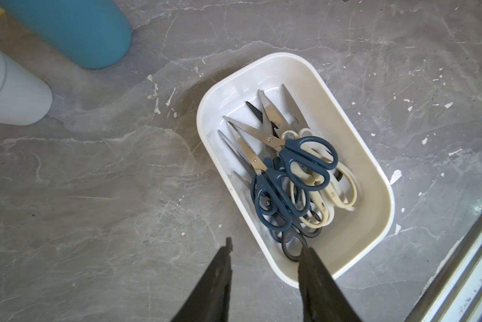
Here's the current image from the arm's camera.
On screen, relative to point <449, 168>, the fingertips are lower.
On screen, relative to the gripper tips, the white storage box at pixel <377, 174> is higher.
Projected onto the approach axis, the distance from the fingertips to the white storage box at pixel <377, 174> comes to 13.4cm.
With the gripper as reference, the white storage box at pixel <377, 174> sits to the right.
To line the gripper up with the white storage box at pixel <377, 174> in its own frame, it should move 13.6cm right and 4.7cm down.
